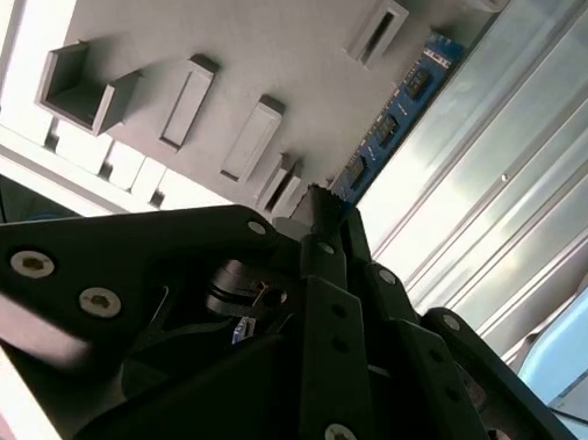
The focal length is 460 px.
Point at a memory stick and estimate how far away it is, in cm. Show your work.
Pixel: (402, 101)
Edges: (344, 198), (450, 40)
Apparent size = √((450 - 344)² + (198 - 40)²) = 190 px
True size ≈ 5.9 cm
Distance from the camera = focal length × true size / apparent size = 460 × 5.9 / 190 = 14.3 cm
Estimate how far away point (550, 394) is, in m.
0.361
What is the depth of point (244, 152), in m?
0.296
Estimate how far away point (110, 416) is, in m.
0.063
